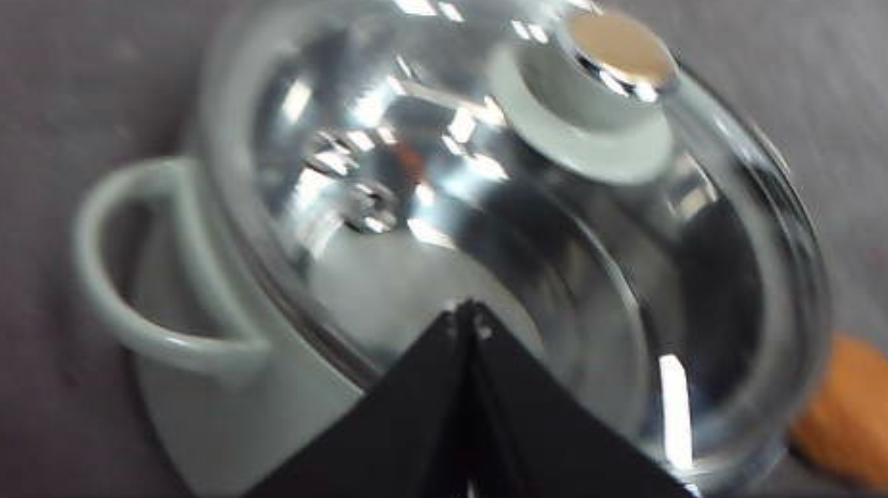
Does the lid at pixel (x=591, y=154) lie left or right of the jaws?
right

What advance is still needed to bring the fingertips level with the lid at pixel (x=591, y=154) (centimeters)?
14.4

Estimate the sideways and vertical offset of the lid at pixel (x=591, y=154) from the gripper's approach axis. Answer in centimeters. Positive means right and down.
4.0, 2.4

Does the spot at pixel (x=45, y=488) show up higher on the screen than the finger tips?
no

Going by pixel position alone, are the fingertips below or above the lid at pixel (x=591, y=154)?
below

